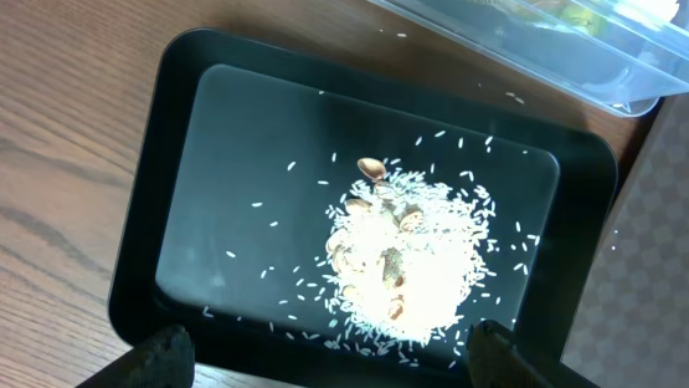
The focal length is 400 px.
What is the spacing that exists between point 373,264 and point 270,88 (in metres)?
0.132

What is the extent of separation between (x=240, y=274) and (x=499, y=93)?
0.210 metres

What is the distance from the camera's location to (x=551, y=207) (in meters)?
0.279

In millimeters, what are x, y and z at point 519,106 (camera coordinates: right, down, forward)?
(117, -58, 275)

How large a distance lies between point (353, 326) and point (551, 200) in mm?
160

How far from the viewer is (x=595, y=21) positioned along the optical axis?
0.188 meters

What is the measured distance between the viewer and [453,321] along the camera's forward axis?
28.1 cm

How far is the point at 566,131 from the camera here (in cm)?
24.9

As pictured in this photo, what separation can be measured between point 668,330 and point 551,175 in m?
0.143

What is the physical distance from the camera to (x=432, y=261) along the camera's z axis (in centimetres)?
27.2

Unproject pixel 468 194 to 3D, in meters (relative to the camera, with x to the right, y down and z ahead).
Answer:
(0.083, 0.001, 0.274)

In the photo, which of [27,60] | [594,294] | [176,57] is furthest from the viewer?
[594,294]

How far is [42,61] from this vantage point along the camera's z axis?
248 mm

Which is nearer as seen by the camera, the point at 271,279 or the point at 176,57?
the point at 176,57

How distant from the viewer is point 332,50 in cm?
26.3

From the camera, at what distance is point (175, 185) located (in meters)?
0.258

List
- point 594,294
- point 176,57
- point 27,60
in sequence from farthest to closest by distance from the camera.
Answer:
point 594,294, point 27,60, point 176,57

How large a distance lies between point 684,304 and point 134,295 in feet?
1.232

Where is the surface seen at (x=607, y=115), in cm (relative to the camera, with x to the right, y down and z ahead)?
(17.8, -5.3, 28.0)

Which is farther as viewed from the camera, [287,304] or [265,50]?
[287,304]

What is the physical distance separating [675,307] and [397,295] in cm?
20.1

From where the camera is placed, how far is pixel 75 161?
0.254 meters

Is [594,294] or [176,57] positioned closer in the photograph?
[176,57]
